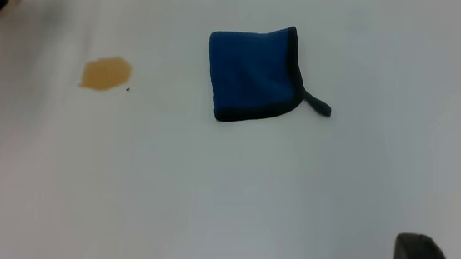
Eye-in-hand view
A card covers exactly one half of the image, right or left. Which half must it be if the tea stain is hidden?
Left
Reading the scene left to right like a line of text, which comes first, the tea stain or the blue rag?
The tea stain
